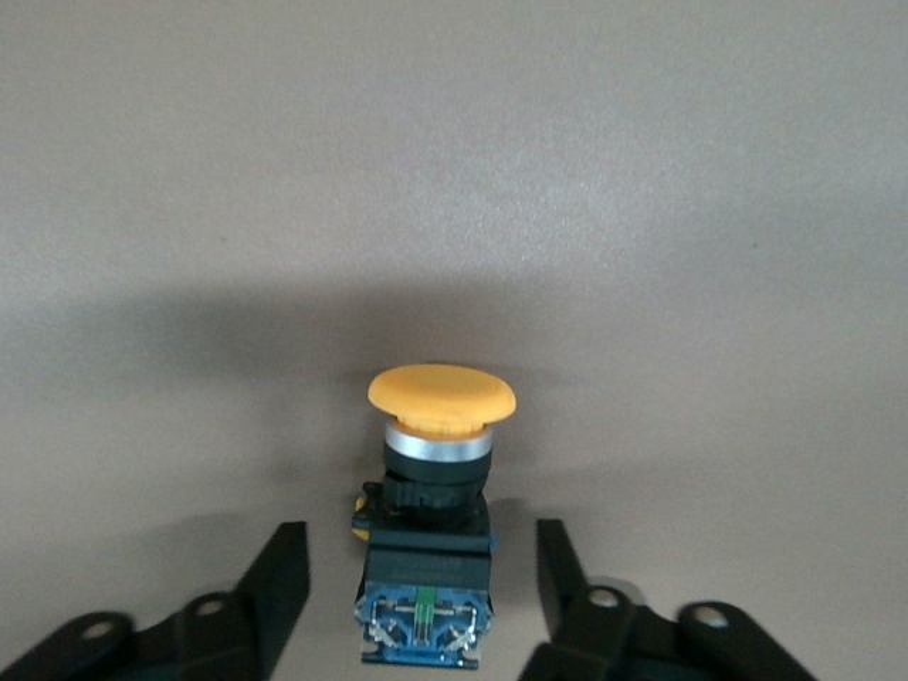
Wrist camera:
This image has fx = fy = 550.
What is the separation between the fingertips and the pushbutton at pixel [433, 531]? 25 millimeters
